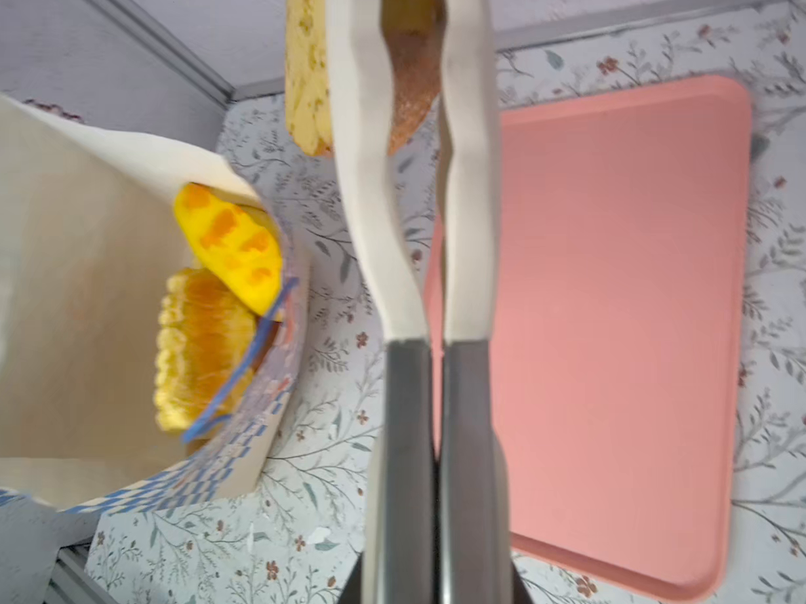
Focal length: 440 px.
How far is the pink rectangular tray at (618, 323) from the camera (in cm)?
34.4
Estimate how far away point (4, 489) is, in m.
0.26
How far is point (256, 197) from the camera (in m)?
0.33
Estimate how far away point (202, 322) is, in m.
0.33
